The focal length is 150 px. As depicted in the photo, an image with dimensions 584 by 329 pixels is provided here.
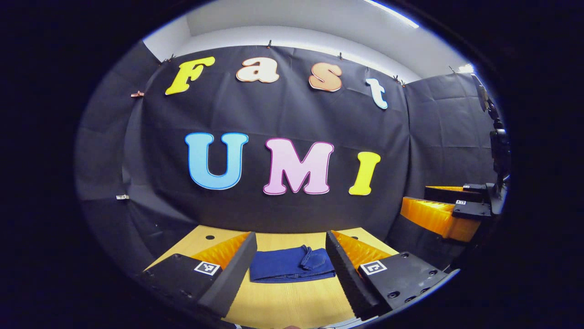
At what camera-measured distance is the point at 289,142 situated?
0.701 m

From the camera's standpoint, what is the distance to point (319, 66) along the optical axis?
2.248ft

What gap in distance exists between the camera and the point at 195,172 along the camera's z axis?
64.1 centimetres

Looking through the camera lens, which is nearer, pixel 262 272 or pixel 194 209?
pixel 262 272

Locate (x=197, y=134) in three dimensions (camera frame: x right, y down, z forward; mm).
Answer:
(-484, -194, 624)

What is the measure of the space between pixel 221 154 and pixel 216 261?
2.198ft

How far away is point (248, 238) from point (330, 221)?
0.789 m

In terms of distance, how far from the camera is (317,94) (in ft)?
2.304

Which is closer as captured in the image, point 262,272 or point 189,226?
point 262,272

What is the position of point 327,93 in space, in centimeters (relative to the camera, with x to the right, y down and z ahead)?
(20.4, -47.2, 70.9)

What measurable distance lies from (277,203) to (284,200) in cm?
4.2

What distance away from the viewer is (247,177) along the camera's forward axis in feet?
2.264

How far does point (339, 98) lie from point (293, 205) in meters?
0.727

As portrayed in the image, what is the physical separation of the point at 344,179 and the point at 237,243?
29.20 inches

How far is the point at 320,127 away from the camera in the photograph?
71.9 cm

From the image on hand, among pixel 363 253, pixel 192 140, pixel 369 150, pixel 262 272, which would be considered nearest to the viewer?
pixel 363 253

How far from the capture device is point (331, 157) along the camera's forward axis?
2.448 feet

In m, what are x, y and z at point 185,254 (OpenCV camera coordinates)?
(-0.498, 0.465, 0.429)

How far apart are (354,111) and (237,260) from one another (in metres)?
0.888

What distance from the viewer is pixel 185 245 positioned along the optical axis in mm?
508

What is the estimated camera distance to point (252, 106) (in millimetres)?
658

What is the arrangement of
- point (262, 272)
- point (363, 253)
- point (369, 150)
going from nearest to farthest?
point (363, 253) → point (262, 272) → point (369, 150)

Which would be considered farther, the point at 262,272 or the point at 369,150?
the point at 369,150
